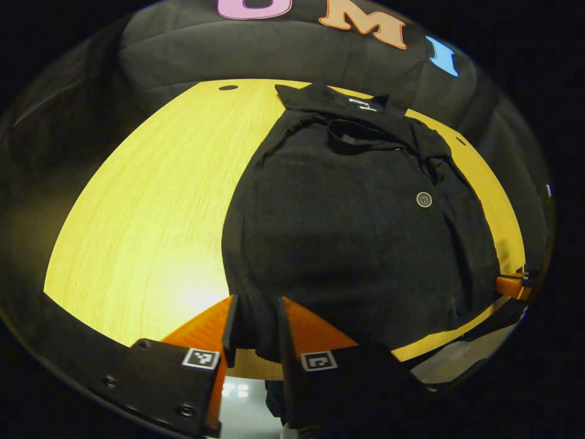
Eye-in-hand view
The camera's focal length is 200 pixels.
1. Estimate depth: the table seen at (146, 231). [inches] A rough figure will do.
Estimated at 5 in.
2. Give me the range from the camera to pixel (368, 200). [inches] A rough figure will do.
7 in from the camera.
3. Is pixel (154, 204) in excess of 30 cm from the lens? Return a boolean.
false
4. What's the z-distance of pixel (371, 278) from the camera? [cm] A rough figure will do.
Its depth is about 14 cm.
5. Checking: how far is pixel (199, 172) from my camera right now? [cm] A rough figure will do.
Its depth is about 18 cm.
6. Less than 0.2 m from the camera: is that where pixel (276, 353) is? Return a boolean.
true
